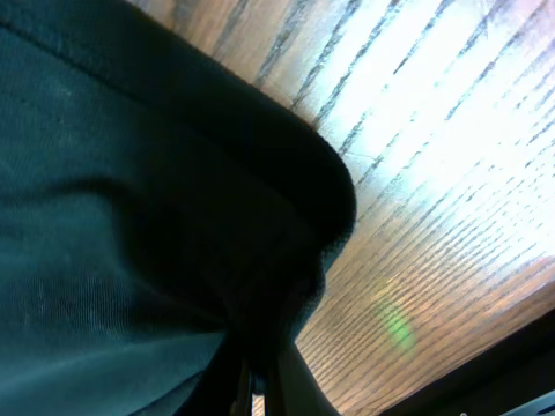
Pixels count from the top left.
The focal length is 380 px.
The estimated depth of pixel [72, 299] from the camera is 12.6 cm.
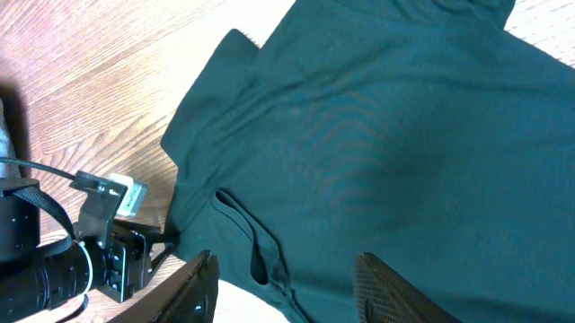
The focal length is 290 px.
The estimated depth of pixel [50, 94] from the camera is 45.8 cm.
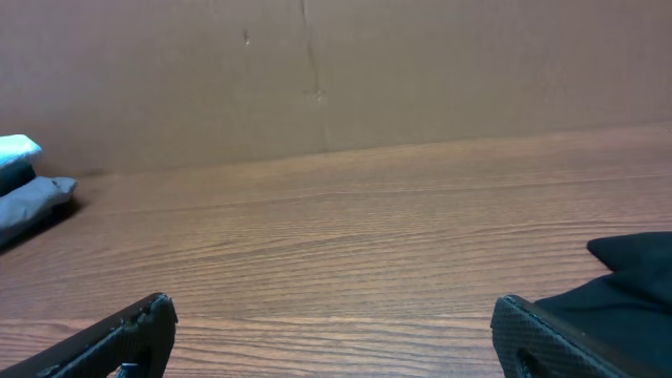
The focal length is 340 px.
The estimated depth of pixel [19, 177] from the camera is 52.7 cm.
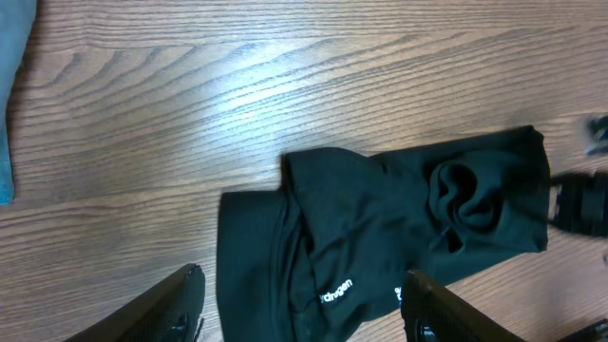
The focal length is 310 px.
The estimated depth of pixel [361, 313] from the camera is 34.9 cm.
